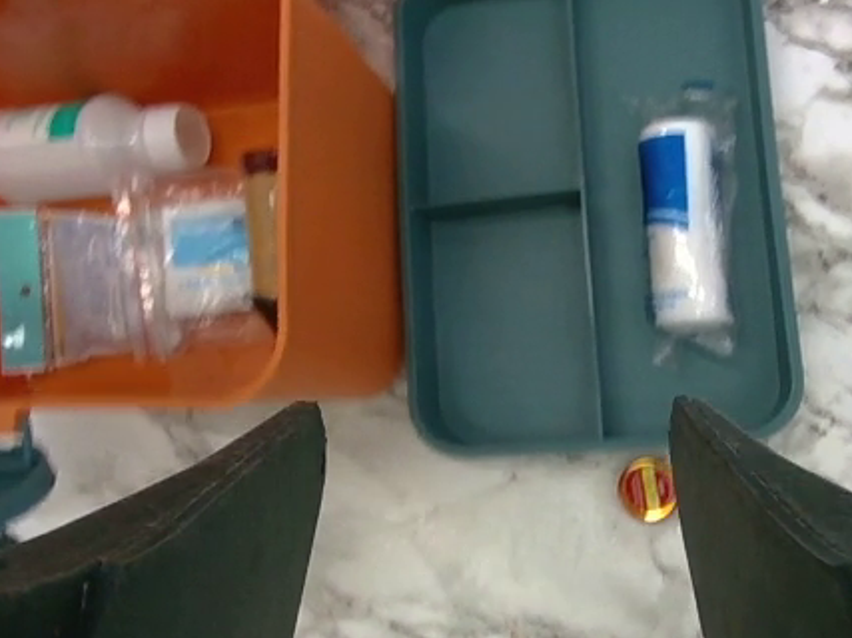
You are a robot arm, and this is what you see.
Give me the side offset to the bottle at (44, 152), measured from the fingertips.
Answer:
Measured sideways from the fingers, the position of the bottle at (44, 152) is 8.4 in left.
How far do I need to slide sideways to line up with the tray at (531, 52)?
Answer:
The left-right offset of the tray at (531, 52) with respect to the end effector is 0.4 in right.
How far ahead, along the approach direction, is the bottle at (44, 152) from the gripper fingers?
Answer:
To be level with the bottle at (44, 152), the gripper must still advance 8.1 in.
